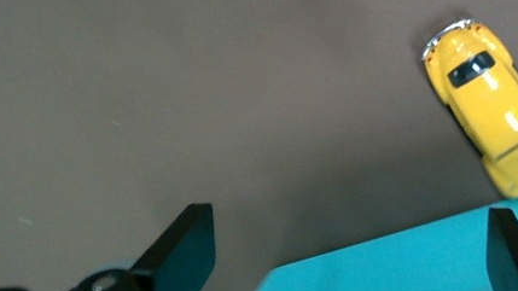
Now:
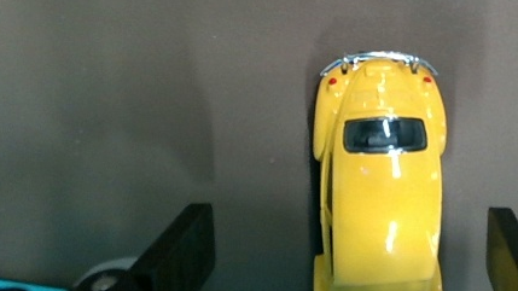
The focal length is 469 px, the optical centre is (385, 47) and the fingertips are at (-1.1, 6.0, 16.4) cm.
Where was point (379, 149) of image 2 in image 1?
[470, 77]
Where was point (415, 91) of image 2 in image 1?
[475, 37]
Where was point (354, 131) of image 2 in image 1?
[455, 76]
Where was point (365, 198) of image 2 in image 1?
[478, 105]
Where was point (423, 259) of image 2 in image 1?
out of view
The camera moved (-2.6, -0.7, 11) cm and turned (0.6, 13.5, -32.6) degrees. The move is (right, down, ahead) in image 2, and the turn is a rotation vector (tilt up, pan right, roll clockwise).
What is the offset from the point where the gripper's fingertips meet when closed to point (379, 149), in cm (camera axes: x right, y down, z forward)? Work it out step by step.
Same point in image 1: (470, 77)
Lens distortion: small
With the camera's turn undone = (470, 77) rotated by (-0.6, -13.5, 32.6) degrees = (334, 92)
Parallax in y = 92 - 149 = -57 px
Pixels from centre = 92 - 47 = 45 px
Depth = (focal length × move down - pixels from centre × move ahead) / parallax = (469 × (-0.7) - 45 × 11) / (-57) = (-328.3 - 495) / (-57) = -823.3 / (-57) = 14.4 cm
Right of the camera = (x - centre x) × depth / focal length = (379 - 385) × 14.4 / 469 = -0.2 cm
Down from the camera = (y - centre y) × depth / focal length = (149 - 47) × 14.4 / 469 = 3.1 cm
Offset = (right, down, depth) - fingertips = (-0.2, 3.1, 14.4) - (-1.1, 6.0, 16.4) = (0.9, -2.9, -2.0) cm
Between the fingers? no
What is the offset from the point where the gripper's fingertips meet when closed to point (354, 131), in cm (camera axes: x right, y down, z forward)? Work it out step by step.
Same point in image 1: (455, 76)
Lens distortion: small
With the camera's turn undone = (455, 76) rotated by (-0.6, -13.5, 32.6) degrees = (322, 83)
Parallax in y = 83 - 131 = -48 px
Pixels from centre = 83 - 47 = 36 px
Depth = (focal length × move down - pixels from centre × move ahead) / parallax = (469 × (-0.7) - 36 × 11) / (-48) = (-328.3 - 396) / (-48) = -724.3 / (-48) = 15.1 cm
Right of the camera = (x - centre x) × depth / focal length = (354 - 385) × 15.1 / 469 = -1.0 cm
Down from the camera = (y - centre y) × depth / focal length = (131 - 47) × 15.1 / 469 = 2.7 cm
Offset = (right, down, depth) - fingertips = (-1.0, 2.7, 15.1) - (-1.1, 6.0, 16.4) = (0.1, -3.3, -1.3) cm
Between the fingers? no
